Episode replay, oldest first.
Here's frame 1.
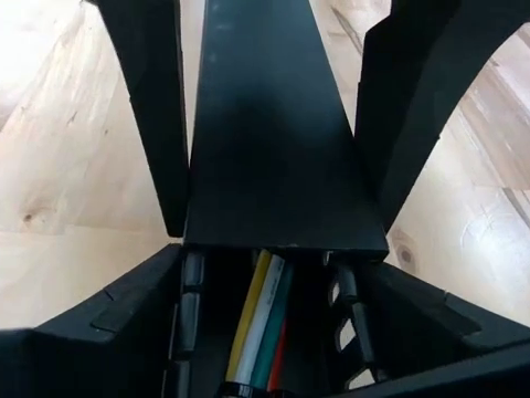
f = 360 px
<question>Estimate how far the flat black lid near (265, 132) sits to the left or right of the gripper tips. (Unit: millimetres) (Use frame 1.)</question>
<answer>left: 1</answer>
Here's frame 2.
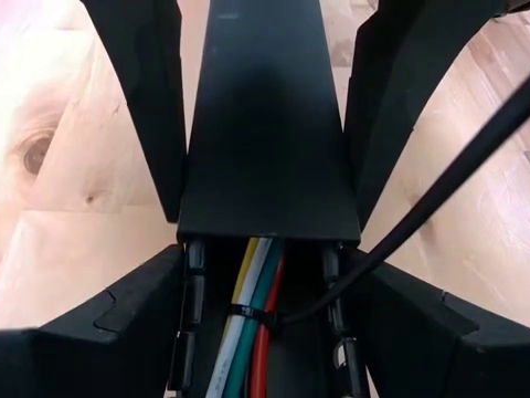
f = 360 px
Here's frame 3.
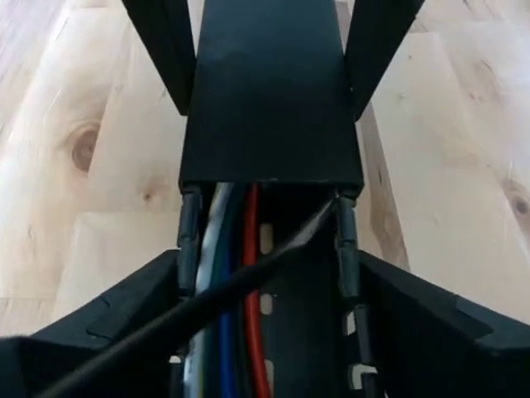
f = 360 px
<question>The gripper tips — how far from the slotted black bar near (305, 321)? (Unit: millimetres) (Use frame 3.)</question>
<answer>23</answer>
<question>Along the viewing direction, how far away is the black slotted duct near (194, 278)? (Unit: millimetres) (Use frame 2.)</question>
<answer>98</answer>
